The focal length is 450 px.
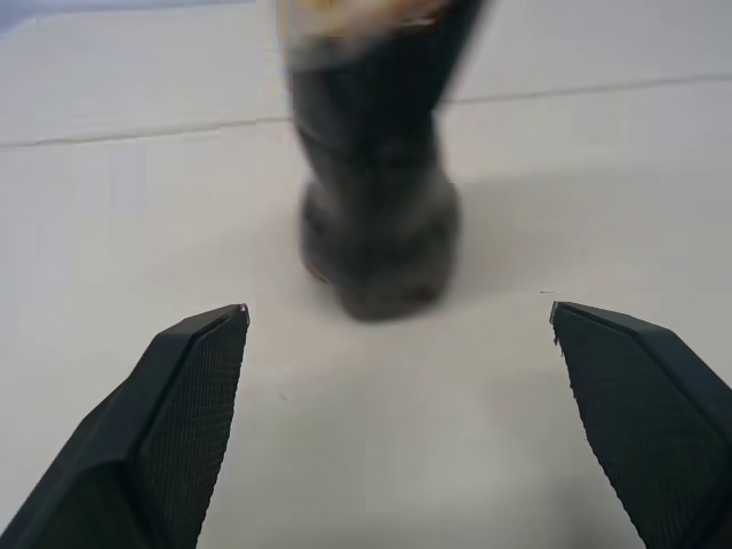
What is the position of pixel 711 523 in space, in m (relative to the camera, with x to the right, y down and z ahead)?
(0.047, 0.034, 0.061)

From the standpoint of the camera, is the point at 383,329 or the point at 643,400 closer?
the point at 643,400

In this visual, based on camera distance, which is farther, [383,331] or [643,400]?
[383,331]

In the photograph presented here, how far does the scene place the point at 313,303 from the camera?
16.3cm

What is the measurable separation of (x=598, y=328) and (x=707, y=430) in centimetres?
2.7

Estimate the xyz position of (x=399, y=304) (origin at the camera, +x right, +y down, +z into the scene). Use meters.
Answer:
(0.012, 0.010, 0.159)

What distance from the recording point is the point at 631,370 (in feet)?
0.242

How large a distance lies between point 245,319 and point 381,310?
0.067 metres

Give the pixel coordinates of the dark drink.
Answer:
(378, 223)

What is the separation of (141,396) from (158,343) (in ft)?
0.041

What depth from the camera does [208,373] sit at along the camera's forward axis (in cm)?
7.8

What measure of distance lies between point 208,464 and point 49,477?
0.079ft

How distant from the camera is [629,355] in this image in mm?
75

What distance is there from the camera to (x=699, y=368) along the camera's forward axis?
0.067 metres

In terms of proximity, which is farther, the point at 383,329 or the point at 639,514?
the point at 383,329

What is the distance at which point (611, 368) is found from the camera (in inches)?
3.14

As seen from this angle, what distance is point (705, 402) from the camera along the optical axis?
0.061 meters

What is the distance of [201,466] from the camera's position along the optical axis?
0.072m
